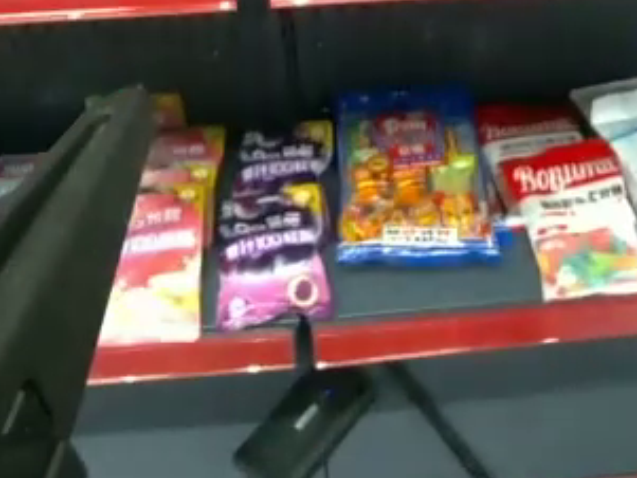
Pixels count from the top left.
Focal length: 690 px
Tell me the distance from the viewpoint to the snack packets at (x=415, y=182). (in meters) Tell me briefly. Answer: The snack packets at (x=415, y=182) appears at a camera distance of 0.721 m.
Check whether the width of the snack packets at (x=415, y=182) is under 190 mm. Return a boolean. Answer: true
